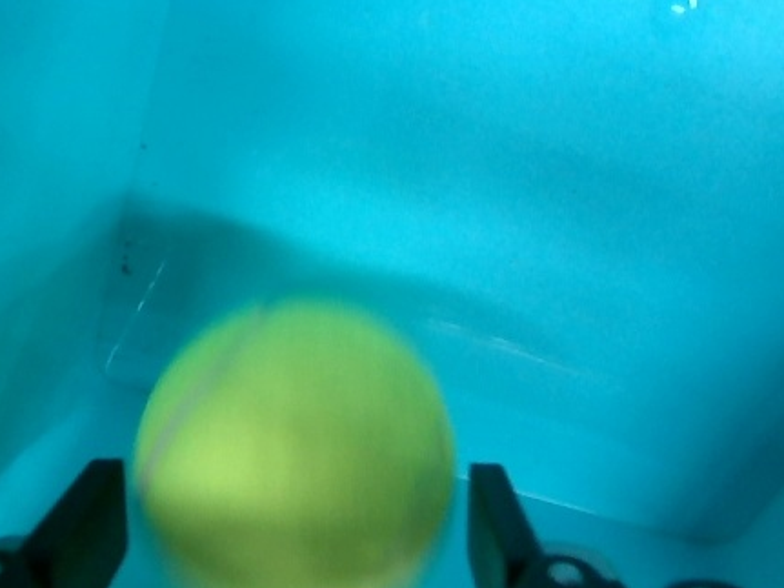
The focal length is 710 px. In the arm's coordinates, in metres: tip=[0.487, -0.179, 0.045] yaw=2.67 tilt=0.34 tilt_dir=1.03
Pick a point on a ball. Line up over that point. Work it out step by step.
Ball: at (293, 468)
Spot straight below the gripper: (302, 488)
Error right in the image ≈ 0.001 m
Error up in the image ≈ 0.029 m
Image right, in the arm's axes = (cos(yaw), sin(yaw)) = (cos(2.67), sin(2.67)) = (-0.891, 0.454)
Image up, in the arm's axes = (-sin(yaw), cos(yaw)) = (-0.454, -0.891)
Move = error right * image right + error up * image up = 0.001 * (-0.891, 0.454) + 0.029 * (-0.454, -0.891) = (-0.014, -0.025) m
New position = tip + move = (0.487, -0.179) + (-0.014, -0.025) = (0.473, -0.204) m
Distance to move = sqrt((-0.014)^2 + (-0.025)^2) = 0.029 m
Lined up to begin with (within 0.02 m)? 0.029 >= 0.02, so no
